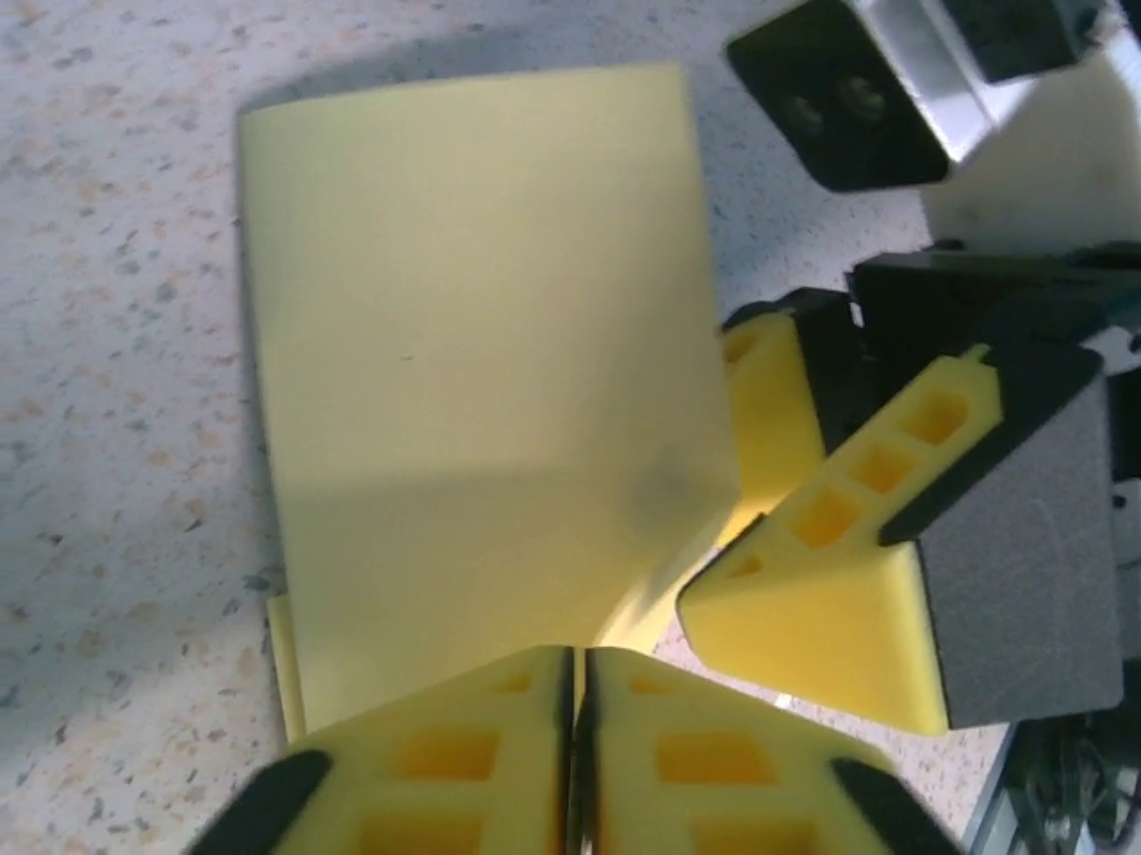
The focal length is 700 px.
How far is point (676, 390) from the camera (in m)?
0.147
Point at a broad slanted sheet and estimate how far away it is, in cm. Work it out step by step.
Location: (496, 401)
Edges: (266, 415), (722, 375)
Apparent size = √((722 − 266)² + (415 − 375)²) = 458 px
True size ≈ 9.4 cm
Depth = focal length × true size ÷ apparent size = 700 × 9.4 ÷ 458 = 14.4 cm
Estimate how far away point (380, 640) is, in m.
0.137
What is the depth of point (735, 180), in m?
0.254
